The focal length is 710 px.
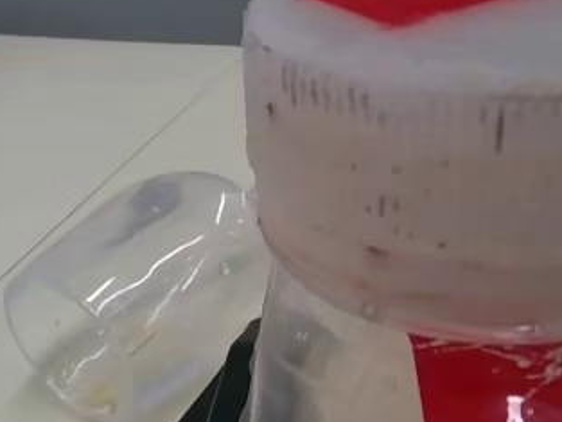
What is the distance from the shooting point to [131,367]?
0.798 feet

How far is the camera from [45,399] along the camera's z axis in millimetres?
264

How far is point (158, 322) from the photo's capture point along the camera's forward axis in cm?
25.0

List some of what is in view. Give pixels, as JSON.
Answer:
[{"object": "wine glass", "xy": [130, 293]}]

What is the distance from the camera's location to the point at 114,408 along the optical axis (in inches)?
9.47

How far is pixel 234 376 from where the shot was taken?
73 mm

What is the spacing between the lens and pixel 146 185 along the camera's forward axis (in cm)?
28.0

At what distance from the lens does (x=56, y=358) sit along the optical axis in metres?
0.243
